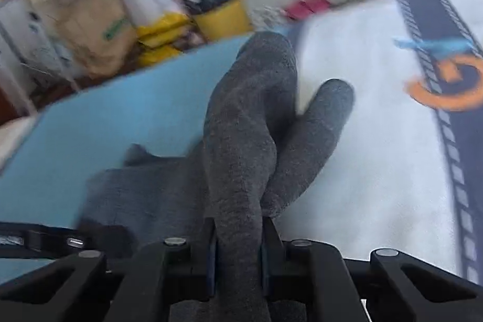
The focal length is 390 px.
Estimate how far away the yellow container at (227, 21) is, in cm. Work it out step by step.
Real size: about 19.4 cm
Edges: (203, 34), (245, 12)
Size in pixels = sqrt((245 - 203)^2 + (34 - 12)^2) = 47 px
Depth = focal length * real size / size in pixels = 390 * 19.4 / 47 = 161.0 cm
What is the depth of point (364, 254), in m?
0.210
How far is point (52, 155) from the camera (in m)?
0.520
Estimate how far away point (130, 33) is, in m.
1.731
